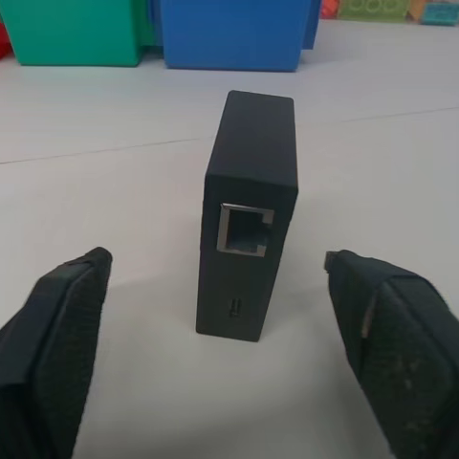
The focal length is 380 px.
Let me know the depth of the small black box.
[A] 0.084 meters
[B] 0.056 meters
[A] 0.084 meters
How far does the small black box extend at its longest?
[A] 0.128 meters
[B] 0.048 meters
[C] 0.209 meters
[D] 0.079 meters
[D] 0.079 meters
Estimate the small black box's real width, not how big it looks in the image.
0.021 meters
